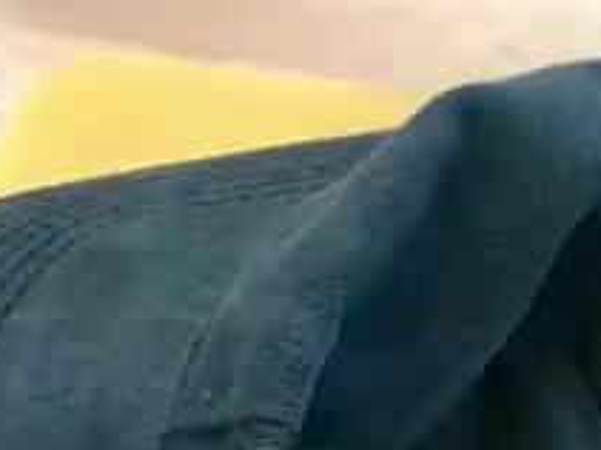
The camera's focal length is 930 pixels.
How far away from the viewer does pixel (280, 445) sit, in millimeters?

Approximately 100 millimeters

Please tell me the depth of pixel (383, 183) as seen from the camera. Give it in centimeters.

Approximately 13.1 centimeters

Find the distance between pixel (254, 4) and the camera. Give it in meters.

Approximately 0.322 meters

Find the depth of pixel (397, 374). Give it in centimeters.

Approximately 13.3 centimeters

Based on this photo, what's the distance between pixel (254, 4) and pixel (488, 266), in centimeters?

Approximately 20.4 centimeters

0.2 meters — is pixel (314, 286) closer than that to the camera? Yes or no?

Yes

